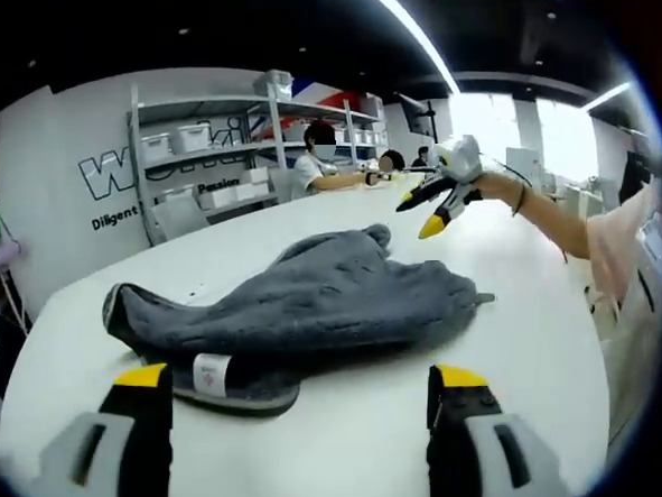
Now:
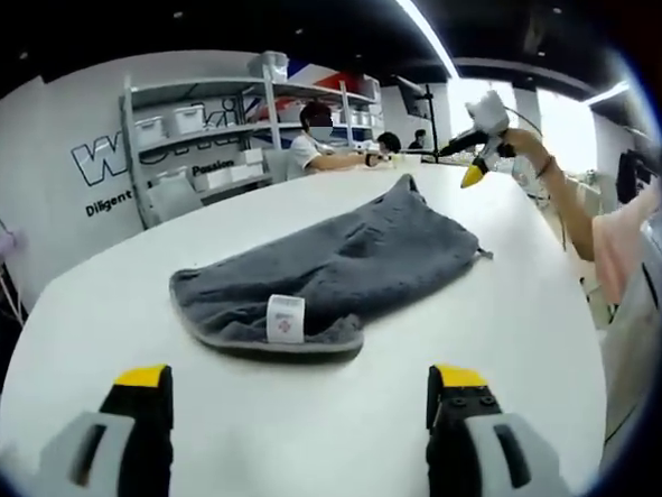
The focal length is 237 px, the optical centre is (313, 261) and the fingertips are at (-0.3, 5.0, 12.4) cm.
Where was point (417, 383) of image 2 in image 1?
[414, 401]
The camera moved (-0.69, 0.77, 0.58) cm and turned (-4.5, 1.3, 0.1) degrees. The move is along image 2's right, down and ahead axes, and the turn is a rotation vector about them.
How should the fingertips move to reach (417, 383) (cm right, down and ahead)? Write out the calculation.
In image 1: (414, 401)
Lens distortion: too large to triangulate
Depth by eye ≈ 15.2 cm
Right of the camera ≈ 8.0 cm
Down from the camera ≈ 9.3 cm
From the fingertips = (right, down, depth) − fingertips = (8.0, 9.3, 15.2) − (-0.3, 5.0, 12.4) = (8.3, 4.3, 2.8) cm
Between the fingers? no
